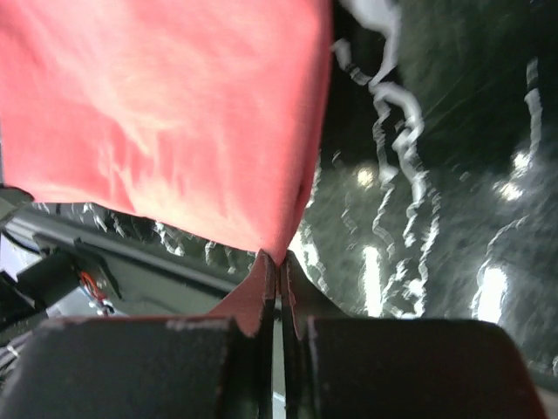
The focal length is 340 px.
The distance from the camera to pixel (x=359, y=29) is 135 millimetres.
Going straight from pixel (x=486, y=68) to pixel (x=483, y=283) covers 99 millimetres.
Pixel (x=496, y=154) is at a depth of 132 millimetres.
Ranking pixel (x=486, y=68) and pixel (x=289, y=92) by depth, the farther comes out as pixel (x=289, y=92).
